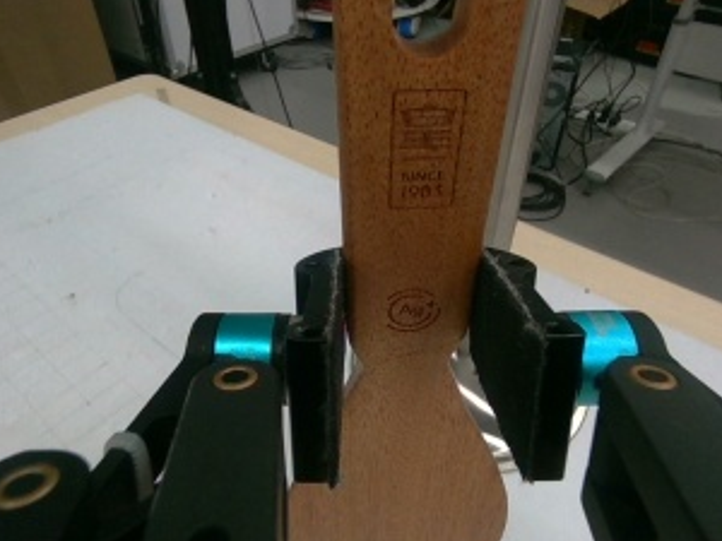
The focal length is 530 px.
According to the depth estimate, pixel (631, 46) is 255.8 centimeters from the camera.
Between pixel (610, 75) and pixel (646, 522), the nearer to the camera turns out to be pixel (646, 522).
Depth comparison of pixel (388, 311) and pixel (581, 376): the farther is pixel (388, 311).
